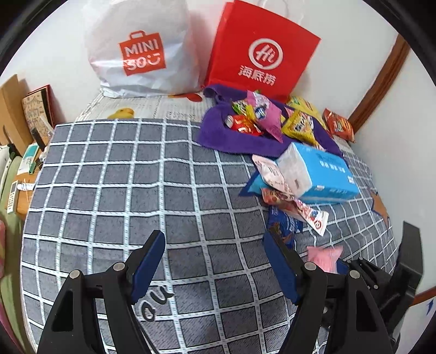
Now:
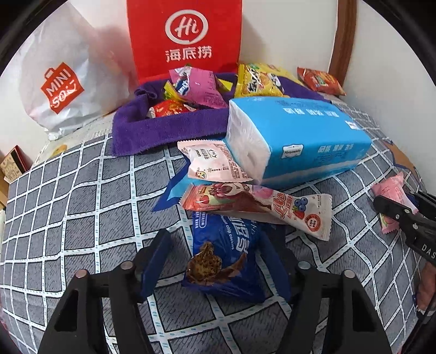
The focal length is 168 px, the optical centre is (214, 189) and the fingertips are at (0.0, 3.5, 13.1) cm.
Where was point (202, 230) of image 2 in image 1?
[275, 216]
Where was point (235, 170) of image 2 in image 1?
[285, 186]
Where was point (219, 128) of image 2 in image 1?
[276, 154]
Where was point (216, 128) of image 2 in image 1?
[275, 153]
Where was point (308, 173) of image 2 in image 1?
[319, 199]
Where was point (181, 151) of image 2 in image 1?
[254, 162]
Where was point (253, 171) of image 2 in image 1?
[294, 190]
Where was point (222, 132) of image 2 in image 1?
[276, 157]
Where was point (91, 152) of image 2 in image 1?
[175, 132]
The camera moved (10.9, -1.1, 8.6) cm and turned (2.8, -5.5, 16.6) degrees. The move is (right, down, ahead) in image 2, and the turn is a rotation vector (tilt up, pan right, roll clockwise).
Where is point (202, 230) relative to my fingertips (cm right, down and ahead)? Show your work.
In image 1: (275, 216)
Lens distortion: small
Corrected for the turn = (275, 216) rotated by (-2.8, 5.5, -16.6) degrees = (301, 204)
Disparity in x = 301 - 202 = 99 px
Pixels from centre = 301 - 214 = 87 px
Depth = (focal length * move right - pixels from centre * move ahead) / disparity = (168 * 10.9 - 87 * 8.6) / 99 = (1831.2 - 748.2) / 99 = 1083 / 99 = 10.9 cm
Right of the camera = (x - centre x) * depth / focal length = (202 - 214) * 10.9 / 168 = -0.8 cm
Down from the camera = (y - centre y) * depth / focal length = (230 - 189) * 10.9 / 168 = 2.7 cm
Offset = (right, down, depth) - fingertips = (-0.8, 2.7, 10.9) - (0.0, 3.5, 13.1) = (-0.8, -0.8, -2.2) cm
Would the fingertips close on that exact spot? maybe
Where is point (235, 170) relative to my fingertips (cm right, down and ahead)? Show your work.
In image 1: (285, 186)
Lens distortion: too large to triangulate
Estimated depth: about 14.4 cm
Right of the camera = (x - centre x) * depth / focal length = (235 - 214) * 14.4 / 168 = 1.8 cm
Down from the camera = (y - centre y) * depth / focal length = (170 - 189) * 14.4 / 168 = -1.6 cm
Offset = (right, down, depth) - fingertips = (1.8, -1.6, 14.4) - (0.0, 3.5, 13.1) = (1.8, -5.1, 1.3) cm
Would the fingertips close on that exact spot? no
